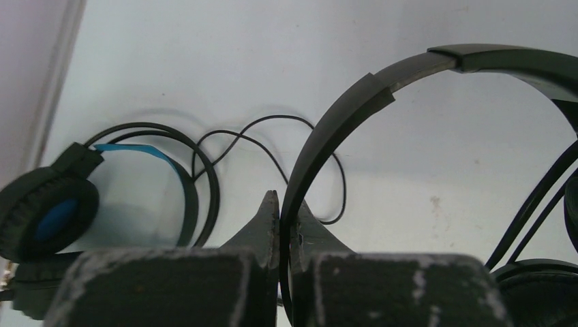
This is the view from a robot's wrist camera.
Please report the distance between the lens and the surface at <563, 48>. 36.9 cm
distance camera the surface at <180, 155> 36.9 cm
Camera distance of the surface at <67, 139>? 38.2 cm
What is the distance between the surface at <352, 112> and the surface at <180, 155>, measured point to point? 32.5 cm
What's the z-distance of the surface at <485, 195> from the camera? 34.3 cm
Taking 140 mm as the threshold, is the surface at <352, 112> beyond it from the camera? no
